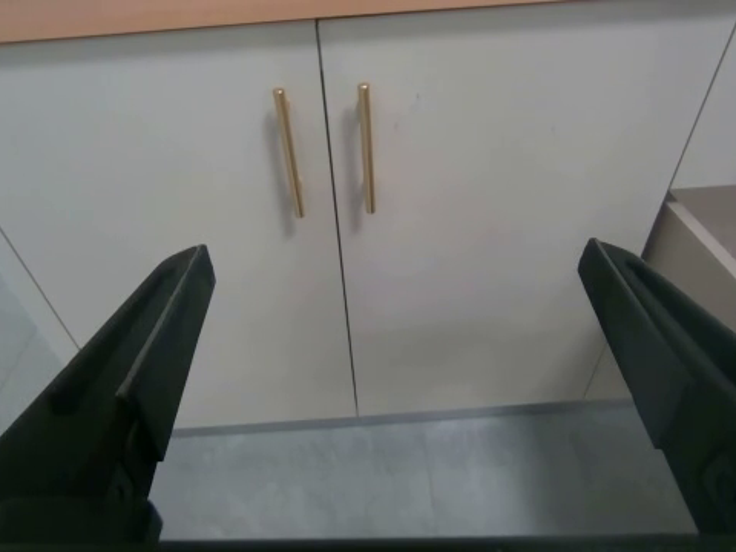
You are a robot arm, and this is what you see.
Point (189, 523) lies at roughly 858 mm from the camera.
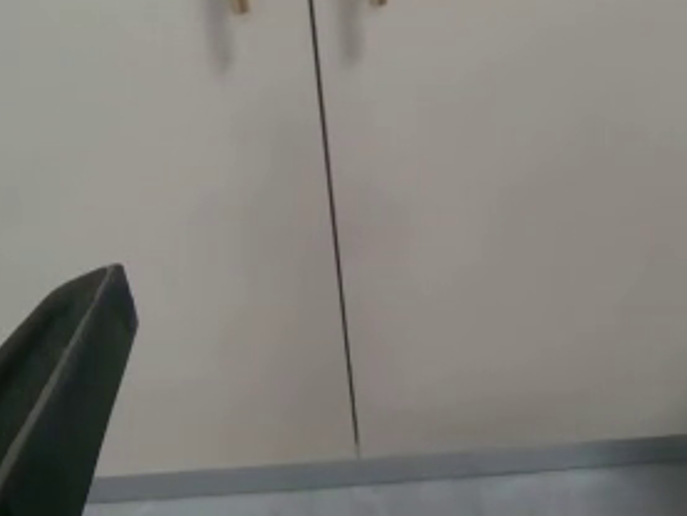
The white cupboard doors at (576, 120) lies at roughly 567 mm from the camera.
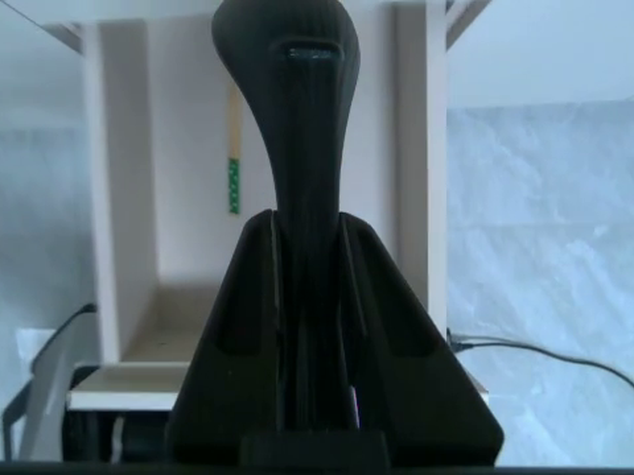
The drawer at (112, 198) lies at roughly 432 mm from the camera.
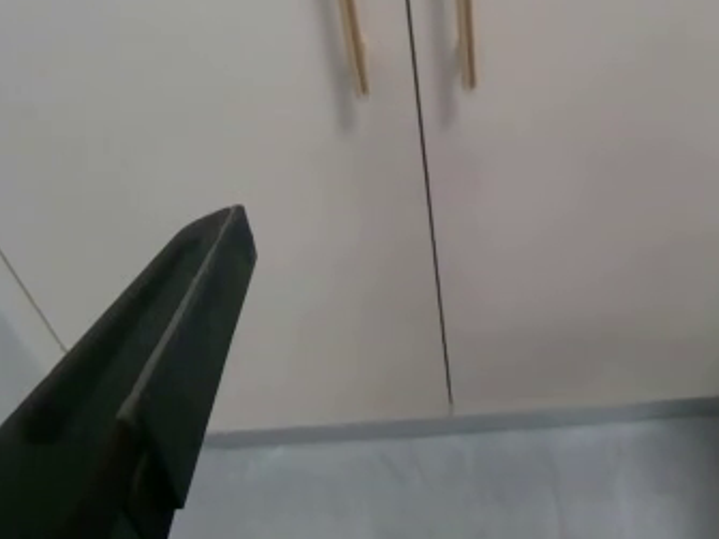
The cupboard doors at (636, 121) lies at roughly 556 mm from the camera.
